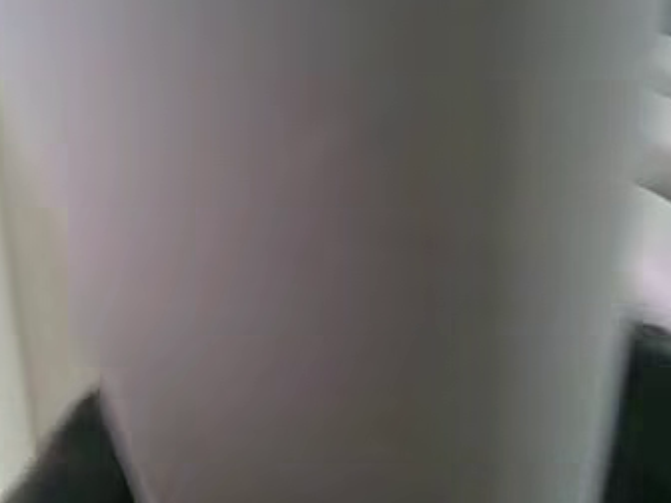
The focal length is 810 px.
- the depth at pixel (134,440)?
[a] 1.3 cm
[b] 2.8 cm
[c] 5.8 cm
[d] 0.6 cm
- c
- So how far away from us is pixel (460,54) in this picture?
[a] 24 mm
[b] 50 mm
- b
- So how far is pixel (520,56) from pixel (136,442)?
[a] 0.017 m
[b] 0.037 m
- b
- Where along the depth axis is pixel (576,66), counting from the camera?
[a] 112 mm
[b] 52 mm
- b
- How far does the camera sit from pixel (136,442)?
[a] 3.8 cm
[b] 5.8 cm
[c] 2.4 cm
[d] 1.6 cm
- b
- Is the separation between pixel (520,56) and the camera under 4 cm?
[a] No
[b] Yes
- a
